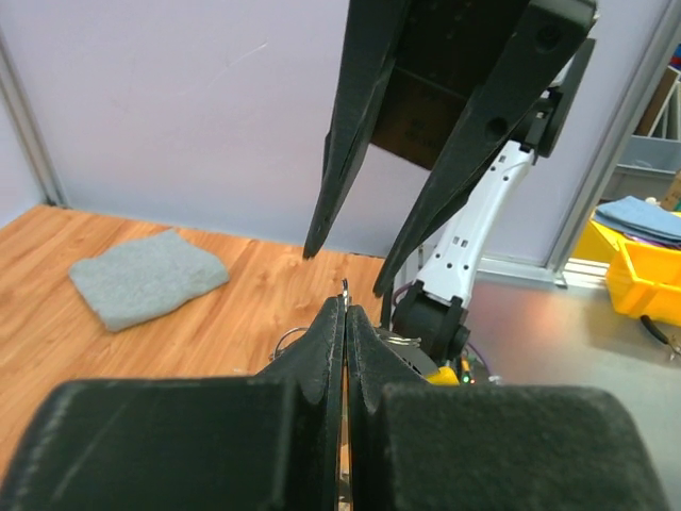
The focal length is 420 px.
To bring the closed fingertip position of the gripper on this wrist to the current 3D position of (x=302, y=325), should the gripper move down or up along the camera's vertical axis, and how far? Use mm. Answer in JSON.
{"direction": "down", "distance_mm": 81}

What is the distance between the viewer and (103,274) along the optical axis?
65.3 centimetres

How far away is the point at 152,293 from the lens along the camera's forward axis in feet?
2.037

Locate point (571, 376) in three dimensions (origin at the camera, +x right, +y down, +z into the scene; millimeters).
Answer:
(322, 168, 590)

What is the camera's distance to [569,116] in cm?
63.5

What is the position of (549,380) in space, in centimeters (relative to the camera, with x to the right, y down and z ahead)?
(28.5, 17.1, 58.1)

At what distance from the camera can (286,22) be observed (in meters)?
0.620

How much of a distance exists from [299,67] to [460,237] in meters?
0.390

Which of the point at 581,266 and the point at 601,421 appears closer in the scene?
the point at 601,421

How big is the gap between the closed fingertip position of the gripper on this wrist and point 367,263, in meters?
0.611

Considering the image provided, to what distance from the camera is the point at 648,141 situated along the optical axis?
1.924 meters

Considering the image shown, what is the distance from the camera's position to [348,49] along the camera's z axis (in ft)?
0.497

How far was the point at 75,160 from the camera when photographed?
0.814 meters

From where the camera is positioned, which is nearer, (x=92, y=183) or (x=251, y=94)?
(x=251, y=94)

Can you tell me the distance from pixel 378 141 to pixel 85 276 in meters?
0.619

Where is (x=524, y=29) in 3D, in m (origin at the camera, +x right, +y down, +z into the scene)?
(0.057, -0.074, 0.132)

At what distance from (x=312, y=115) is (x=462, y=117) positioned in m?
0.585

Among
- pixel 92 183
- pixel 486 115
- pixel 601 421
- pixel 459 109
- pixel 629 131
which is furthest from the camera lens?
pixel 92 183

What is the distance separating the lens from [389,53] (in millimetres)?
154

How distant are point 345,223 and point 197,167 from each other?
301mm

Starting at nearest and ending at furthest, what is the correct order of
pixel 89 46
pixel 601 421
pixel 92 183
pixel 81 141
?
pixel 601 421
pixel 89 46
pixel 81 141
pixel 92 183

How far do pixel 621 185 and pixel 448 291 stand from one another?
1.771m

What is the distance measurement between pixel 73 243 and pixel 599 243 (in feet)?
3.963

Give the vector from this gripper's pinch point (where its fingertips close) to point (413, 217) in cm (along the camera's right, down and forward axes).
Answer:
(2.7, -3.5, 1.6)

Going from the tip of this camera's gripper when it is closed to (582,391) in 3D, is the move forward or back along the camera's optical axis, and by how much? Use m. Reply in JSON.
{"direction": "back", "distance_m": 0.115}

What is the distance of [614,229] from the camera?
1128mm
